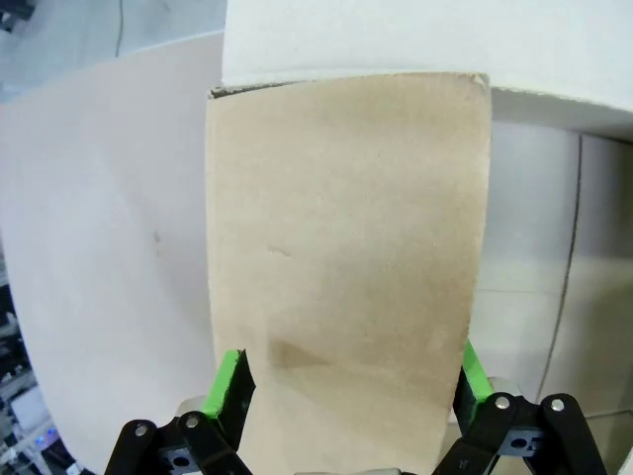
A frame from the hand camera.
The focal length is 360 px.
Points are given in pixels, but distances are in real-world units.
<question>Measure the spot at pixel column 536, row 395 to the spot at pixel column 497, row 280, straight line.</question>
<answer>4.6 in</answer>
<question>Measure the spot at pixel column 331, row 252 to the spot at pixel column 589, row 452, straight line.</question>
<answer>4.1 in</answer>
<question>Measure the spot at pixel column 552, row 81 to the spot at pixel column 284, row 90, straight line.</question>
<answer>4.7 in</answer>
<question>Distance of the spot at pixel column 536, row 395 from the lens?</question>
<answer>9.7 in</answer>
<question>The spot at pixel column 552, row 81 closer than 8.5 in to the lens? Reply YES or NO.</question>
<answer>YES</answer>
